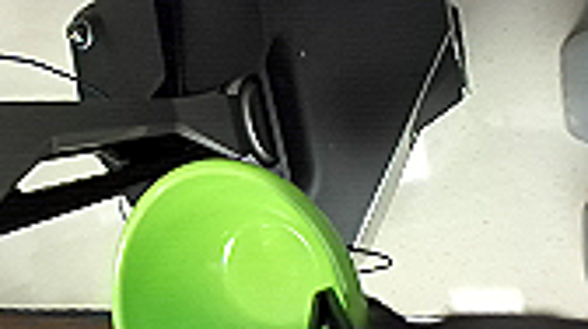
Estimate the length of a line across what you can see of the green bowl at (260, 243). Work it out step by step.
Actual size ≈ 11.1 cm
Edge pixels: (120, 243), (341, 243)
Apparent size = 341 - 120 = 221 px
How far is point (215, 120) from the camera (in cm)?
34.6
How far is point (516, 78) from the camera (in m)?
0.595
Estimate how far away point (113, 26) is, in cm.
56.8
